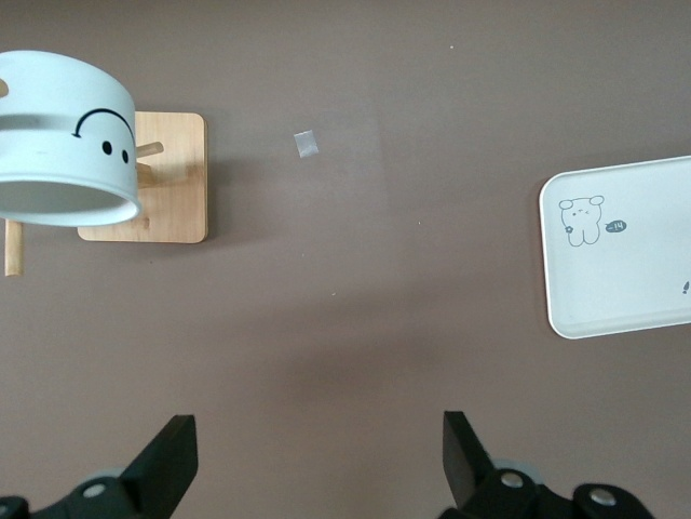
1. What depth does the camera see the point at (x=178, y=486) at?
Roughly 13.5 centimeters from the viewpoint.
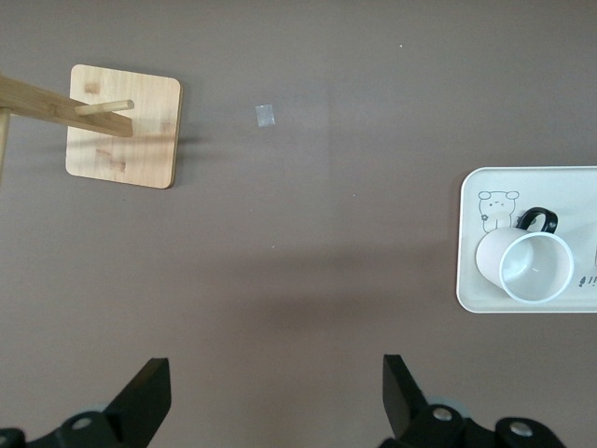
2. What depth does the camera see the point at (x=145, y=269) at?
Roughly 56.2 centimeters from the viewpoint.
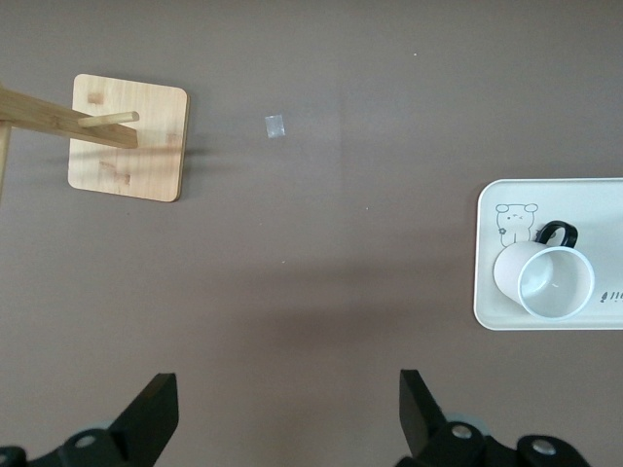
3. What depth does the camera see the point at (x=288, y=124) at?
Roughly 53.0 centimeters from the viewpoint.
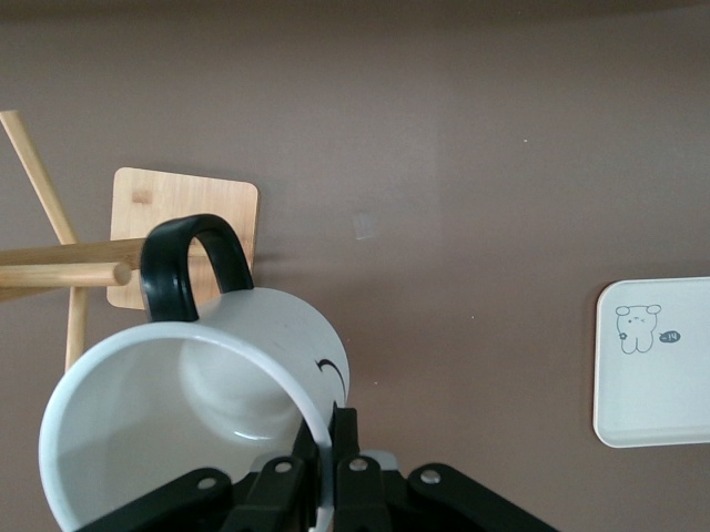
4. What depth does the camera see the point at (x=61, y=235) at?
Roughly 27.4 centimeters from the viewpoint.
